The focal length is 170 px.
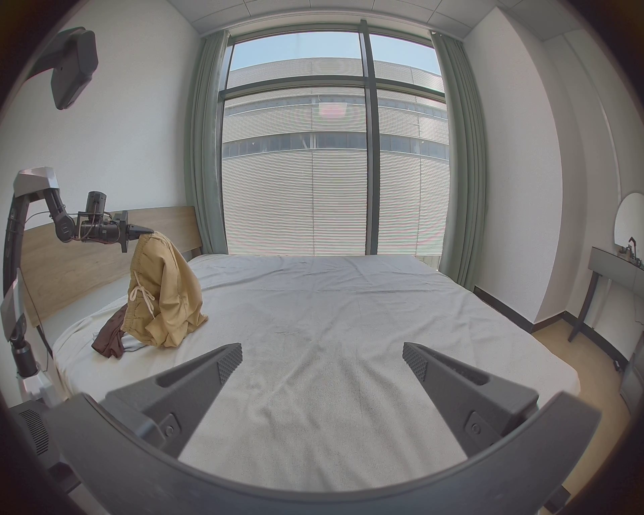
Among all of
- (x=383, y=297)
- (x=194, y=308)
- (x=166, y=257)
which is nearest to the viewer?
(x=166, y=257)

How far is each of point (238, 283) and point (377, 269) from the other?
0.857m

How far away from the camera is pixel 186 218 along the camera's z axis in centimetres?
127.7

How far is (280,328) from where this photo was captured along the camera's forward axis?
0.556m

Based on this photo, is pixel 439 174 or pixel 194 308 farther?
pixel 439 174

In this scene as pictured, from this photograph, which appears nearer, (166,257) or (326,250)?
(166,257)

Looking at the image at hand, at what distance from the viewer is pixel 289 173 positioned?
145.1 centimetres

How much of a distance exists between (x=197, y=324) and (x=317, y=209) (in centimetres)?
128.4

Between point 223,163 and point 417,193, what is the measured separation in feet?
6.062

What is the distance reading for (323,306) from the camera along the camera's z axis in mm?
690

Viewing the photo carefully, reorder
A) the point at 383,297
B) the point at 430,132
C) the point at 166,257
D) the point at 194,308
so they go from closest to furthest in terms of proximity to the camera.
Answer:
the point at 166,257, the point at 194,308, the point at 383,297, the point at 430,132

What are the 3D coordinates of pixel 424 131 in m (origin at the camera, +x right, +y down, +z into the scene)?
(0.966, -1.176, 1.243)

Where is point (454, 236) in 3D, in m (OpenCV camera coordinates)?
(1.200, -0.193, 1.313)

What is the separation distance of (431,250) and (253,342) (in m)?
1.641

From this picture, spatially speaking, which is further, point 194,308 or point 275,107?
point 275,107

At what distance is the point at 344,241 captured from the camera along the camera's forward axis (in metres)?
1.599

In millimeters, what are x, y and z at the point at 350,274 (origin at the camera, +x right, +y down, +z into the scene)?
(174, 100, 1032)

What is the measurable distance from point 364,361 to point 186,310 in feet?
1.950

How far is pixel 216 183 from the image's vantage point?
4.343ft

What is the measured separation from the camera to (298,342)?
492mm

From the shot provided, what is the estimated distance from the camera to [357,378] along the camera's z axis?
0.358m

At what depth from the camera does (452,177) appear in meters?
1.213

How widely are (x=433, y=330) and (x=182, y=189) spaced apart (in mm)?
2047
